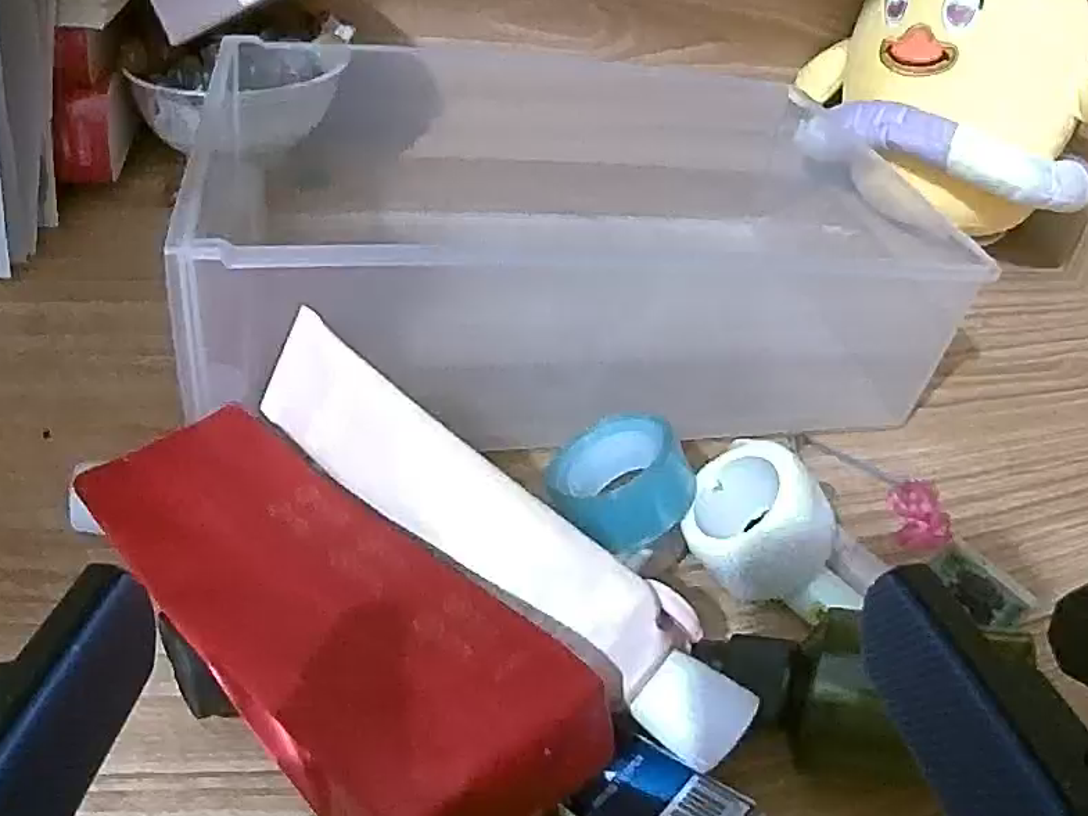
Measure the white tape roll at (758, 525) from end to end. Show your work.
Actual span ≈ 3.7 cm
Endpoints: (708, 570), (810, 474)
Apparent span = √((810 - 708)² + (570 - 474)²) = 140 px
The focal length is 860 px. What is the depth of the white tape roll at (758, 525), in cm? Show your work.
Distance = focal length × actual span / apparent span = 860 × 3.7 / 140 = 22.7 cm
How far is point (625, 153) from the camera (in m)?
0.38
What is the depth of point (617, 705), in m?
0.17
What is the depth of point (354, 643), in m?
0.16
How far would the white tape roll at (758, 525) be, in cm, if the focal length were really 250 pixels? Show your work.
Distance = focal length × actual span / apparent span = 250 × 3.7 / 140 = 6.6 cm
